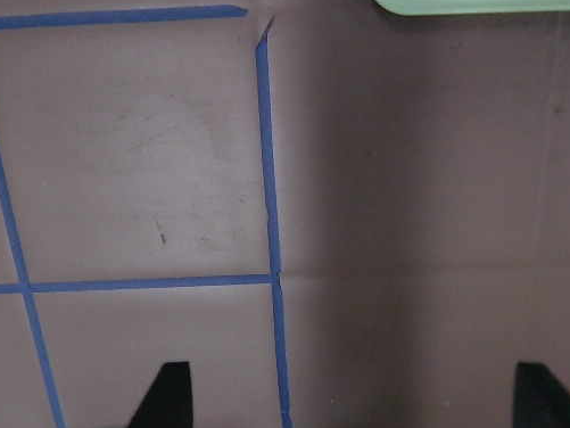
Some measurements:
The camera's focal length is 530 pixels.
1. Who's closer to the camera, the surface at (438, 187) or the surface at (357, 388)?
The surface at (438, 187).
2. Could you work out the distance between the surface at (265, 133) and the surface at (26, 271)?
26.5 cm.
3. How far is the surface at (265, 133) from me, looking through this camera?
46.0 cm.
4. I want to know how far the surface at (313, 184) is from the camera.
47.4 cm.
